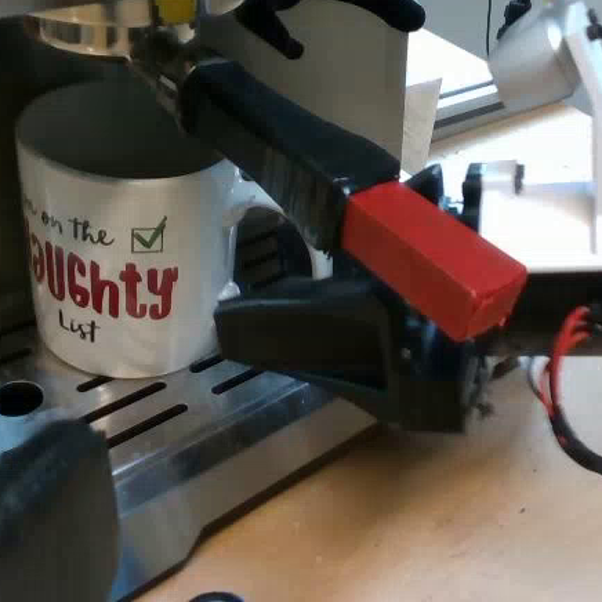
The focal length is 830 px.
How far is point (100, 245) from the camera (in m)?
0.299
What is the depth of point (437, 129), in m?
0.667
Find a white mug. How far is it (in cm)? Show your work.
Position in the image: (131, 209)
Opposite edges: (27, 239), (242, 217)
Size in the image = √((242 - 27)² + (239 - 217)²) = 216 px
Actual size ≈ 7.9 cm
Distance from the camera = focal length × actual size / size in the image = 830 × 7.9 / 216 = 30.4 cm
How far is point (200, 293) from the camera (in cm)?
33.1
